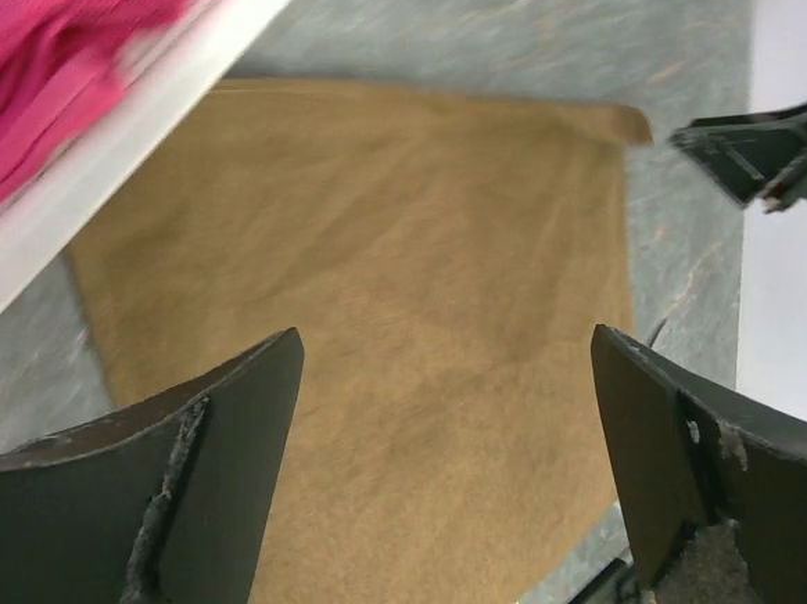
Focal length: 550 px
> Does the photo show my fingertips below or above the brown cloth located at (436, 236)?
The fingertips appear below the brown cloth located at (436, 236) in the photo.
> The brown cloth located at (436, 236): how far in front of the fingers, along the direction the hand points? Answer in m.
It's 0.189 m.
